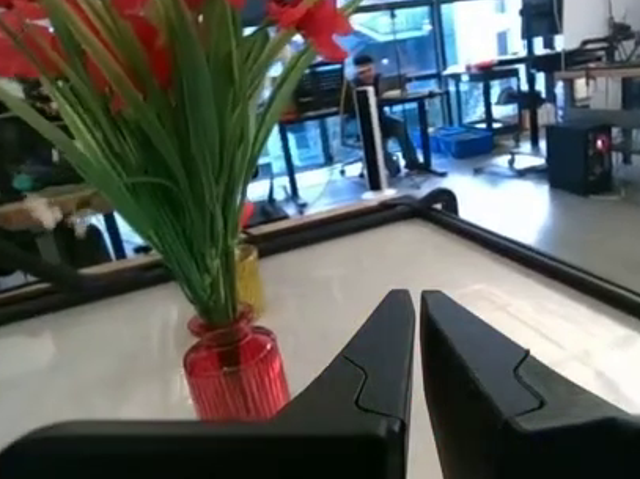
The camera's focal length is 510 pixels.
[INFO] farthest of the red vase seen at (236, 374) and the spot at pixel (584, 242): the spot at pixel (584, 242)
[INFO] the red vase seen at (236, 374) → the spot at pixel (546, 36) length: 4.67 meters
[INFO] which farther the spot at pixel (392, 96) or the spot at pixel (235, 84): the spot at pixel (392, 96)
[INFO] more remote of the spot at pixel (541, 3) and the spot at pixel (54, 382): the spot at pixel (541, 3)
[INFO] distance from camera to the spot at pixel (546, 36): 4.11 meters
